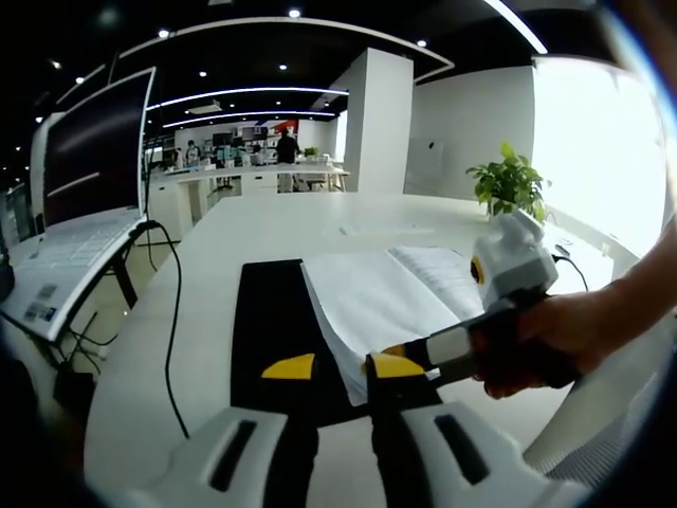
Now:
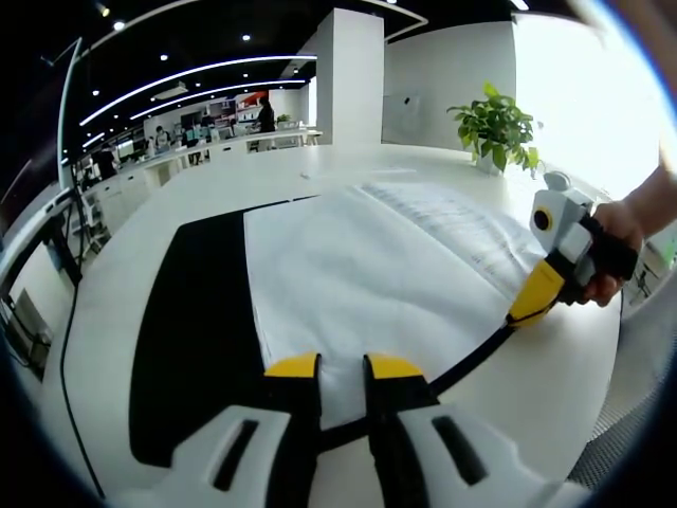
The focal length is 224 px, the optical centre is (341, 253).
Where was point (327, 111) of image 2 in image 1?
[355, 151]
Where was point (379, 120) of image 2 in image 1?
[403, 163]
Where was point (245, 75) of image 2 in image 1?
[278, 103]
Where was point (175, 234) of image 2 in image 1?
[242, 270]
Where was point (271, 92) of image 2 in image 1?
[301, 122]
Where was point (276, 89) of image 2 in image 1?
[306, 119]
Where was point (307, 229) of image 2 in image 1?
[352, 284]
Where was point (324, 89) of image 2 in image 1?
[354, 128]
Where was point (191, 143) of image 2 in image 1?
[220, 163]
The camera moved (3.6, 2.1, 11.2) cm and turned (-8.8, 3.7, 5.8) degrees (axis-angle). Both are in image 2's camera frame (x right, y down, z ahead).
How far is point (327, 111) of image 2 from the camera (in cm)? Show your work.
Same point in image 1: (355, 151)
Lens distortion: too large to triangulate
Estimated depth ~ 246.1 cm
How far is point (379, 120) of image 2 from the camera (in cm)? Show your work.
Same point in image 1: (403, 163)
Lens distortion: too large to triangulate
Estimated depth ~ 264.4 cm
